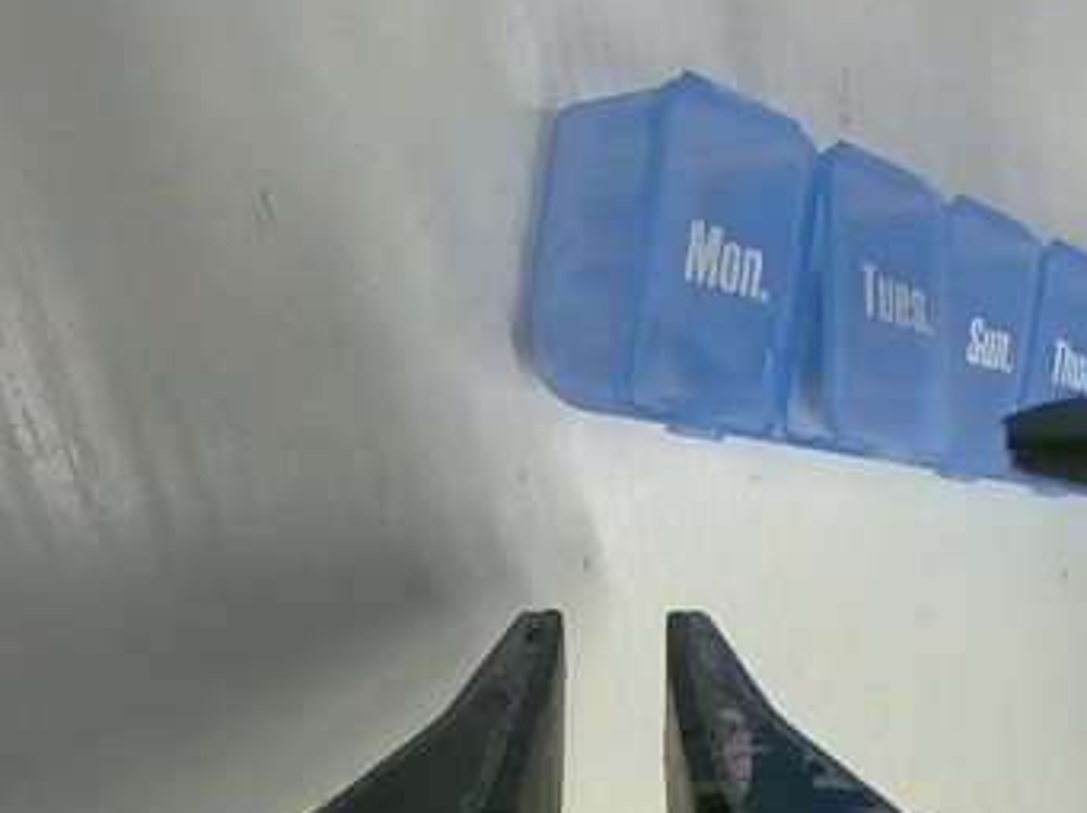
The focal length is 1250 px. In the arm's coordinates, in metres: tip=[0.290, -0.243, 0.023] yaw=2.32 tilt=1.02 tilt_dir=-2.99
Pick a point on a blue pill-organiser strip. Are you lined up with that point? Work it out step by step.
Blue pill-organiser strip: pixel (731, 282)
Where the gripper would land, going straight down: (533, 615)
Gap right in the image ≈ 0.011 m
Gap up in the image ≈ 0.041 m
Image right, in the arm's axes = (cos(yaw), sin(yaw)) = (cos(2.32), sin(2.32)) = (-0.681, 0.732)
Image up, in the arm's axes = (-sin(yaw), cos(yaw)) = (-0.732, -0.681)
Move = gap right × image right + gap up × image up = 0.011 × (-0.681, 0.732) + 0.041 × (-0.732, -0.681) = (-0.038, -0.020) m
Goal = tip + move = (0.290, -0.243) + (-0.038, -0.020) = (0.252, -0.263) m
Length of the move = √((-0.038)² + (-0.020)²) = 0.043 m
Lined up (within 0.02 m)? 0.043 ≥ 0.02, so no
